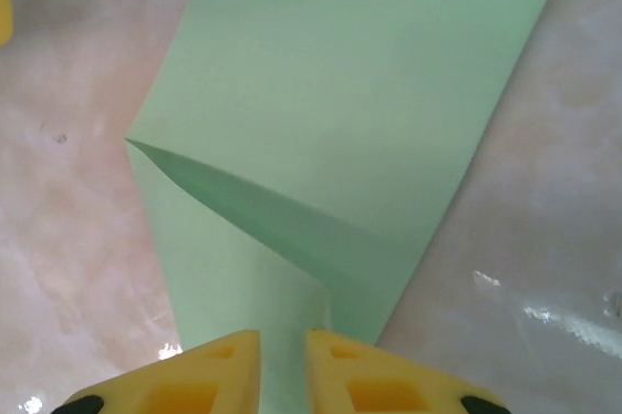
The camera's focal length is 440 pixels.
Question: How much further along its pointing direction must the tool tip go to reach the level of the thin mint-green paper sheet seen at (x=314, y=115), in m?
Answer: Still 0.057 m.

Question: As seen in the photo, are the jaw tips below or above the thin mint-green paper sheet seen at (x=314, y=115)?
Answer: In the photo, the jaw tips are below the thin mint-green paper sheet seen at (x=314, y=115).

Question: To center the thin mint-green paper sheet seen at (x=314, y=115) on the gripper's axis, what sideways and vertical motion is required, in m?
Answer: It's 0.009 m right and 0.035 m up.

